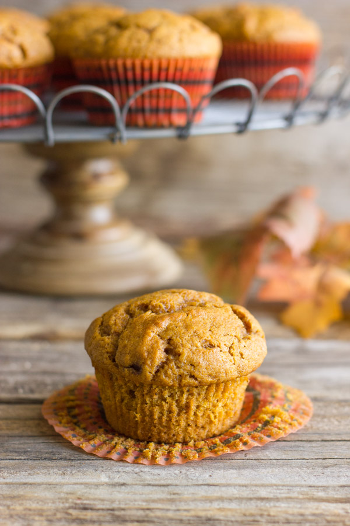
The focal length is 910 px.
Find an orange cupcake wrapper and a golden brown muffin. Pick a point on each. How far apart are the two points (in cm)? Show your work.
Orange cupcake wrapper: at (249, 430), depth: about 37.1 cm
Golden brown muffin: at (174, 364), depth: about 35.0 cm
Difference in the image plane: about 4.2 cm
Depth difference = 37.1 - 35.0 = 2.1 cm
Straight-line distance = sqrt(difference in the image plane^2 + depth difference^2) = sqrt(4.2^2 + 2.1^2) = 4.7 cm
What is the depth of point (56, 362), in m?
0.448
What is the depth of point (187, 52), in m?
0.442
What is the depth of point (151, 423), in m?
0.361
